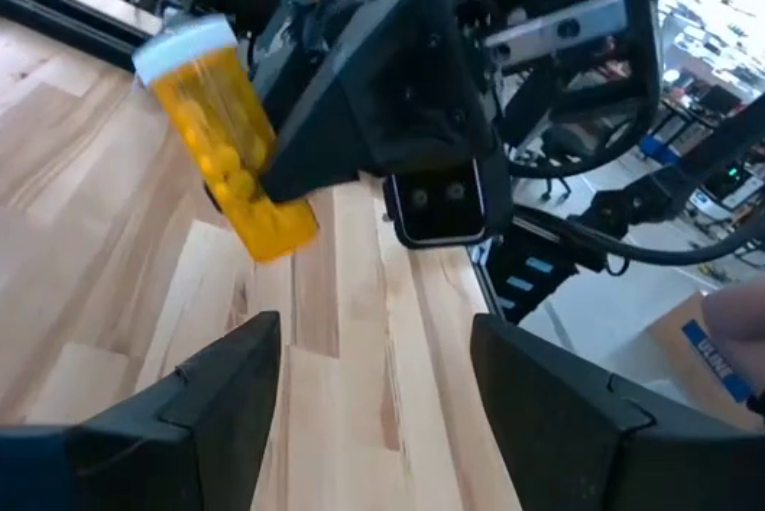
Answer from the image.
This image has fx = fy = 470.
Q: What's the depth to the white cap seen at column 203, row 35?
A: 11.4 cm
Q: In order to align with the white cap seen at column 203, row 35, should the arm translate left or right?
A: left
Q: Distance from the jaw tips to the orange medicine bottle seen at column 187, row 64 along the approach axis?
A: 2.7 cm
Q: In image terms, is the orange medicine bottle seen at column 187, row 64 left of the end effector? True or false?
A: true
